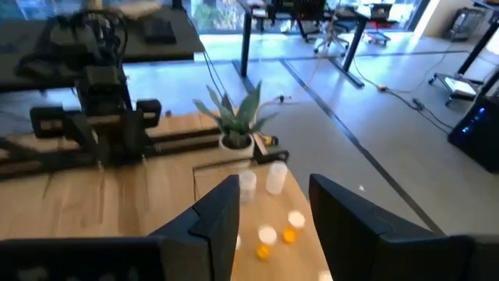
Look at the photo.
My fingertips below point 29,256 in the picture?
no
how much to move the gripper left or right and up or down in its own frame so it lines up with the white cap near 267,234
right: 0.3 in and down: 7.7 in
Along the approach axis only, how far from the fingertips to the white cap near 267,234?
around 7.7 in
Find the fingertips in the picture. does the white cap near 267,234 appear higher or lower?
lower
